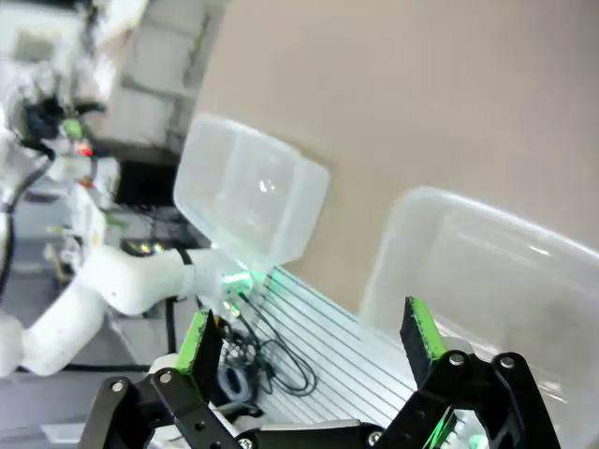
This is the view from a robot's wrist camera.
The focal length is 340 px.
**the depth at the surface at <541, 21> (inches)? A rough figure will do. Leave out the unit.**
12

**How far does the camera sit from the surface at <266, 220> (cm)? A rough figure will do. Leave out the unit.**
65

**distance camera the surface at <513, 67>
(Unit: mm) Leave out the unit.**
349

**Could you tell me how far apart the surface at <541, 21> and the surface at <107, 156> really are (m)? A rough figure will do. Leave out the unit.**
1.94

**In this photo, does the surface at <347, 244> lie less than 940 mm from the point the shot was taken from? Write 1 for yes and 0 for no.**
1

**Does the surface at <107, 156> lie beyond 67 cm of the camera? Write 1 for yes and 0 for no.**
1

